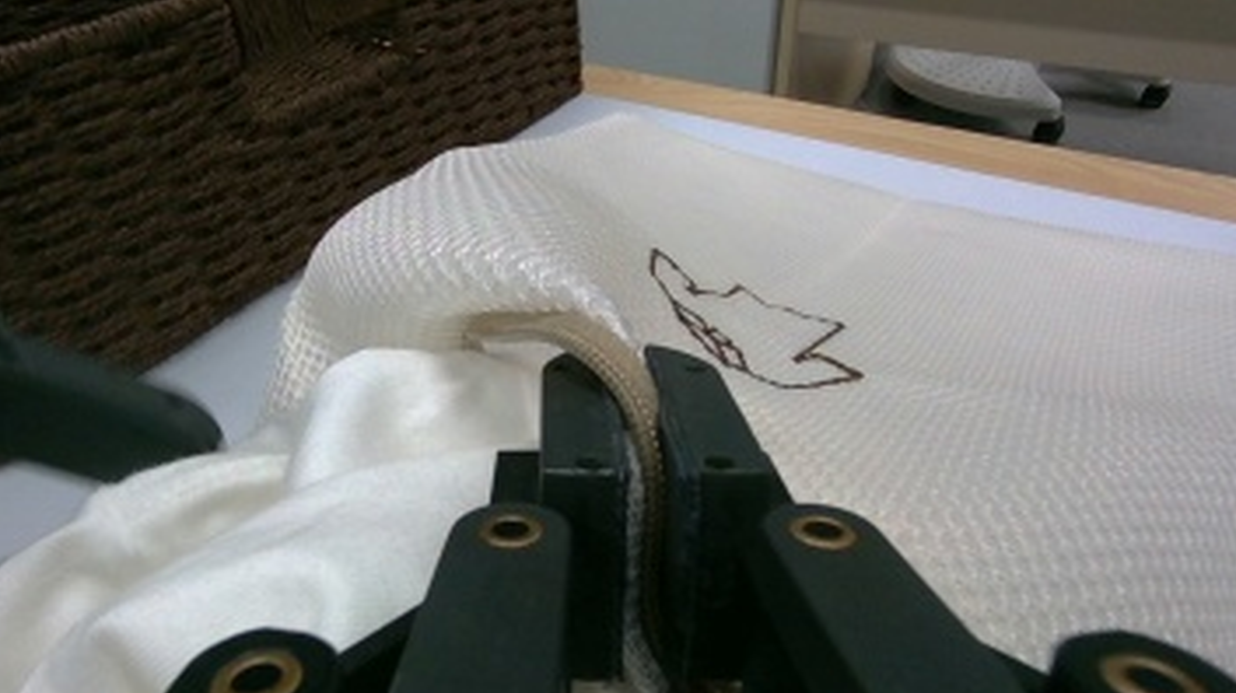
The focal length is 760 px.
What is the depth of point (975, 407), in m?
0.226
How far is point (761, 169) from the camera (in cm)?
34.8
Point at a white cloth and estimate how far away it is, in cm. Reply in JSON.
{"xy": [1010, 386], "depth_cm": 24.0}
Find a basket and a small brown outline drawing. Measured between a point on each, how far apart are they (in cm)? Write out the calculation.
Basket: pixel (131, 106), depth ≈ 25.7 cm
Small brown outline drawing: pixel (705, 334), depth ≈ 26.6 cm
Offset in the image plane ≈ 21.1 cm
Depth offset = 26.6 − 25.7 = 0.9 cm
Straight-line distance = √(offset in the image plane² + depth offset²) = √(21.1² + 0.9²) = 21.1 cm
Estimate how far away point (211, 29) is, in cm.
27.0
